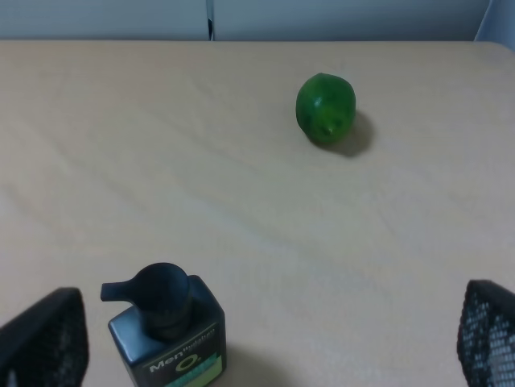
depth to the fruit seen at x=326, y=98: 50.0 centimetres
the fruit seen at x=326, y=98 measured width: 6.1 centimetres
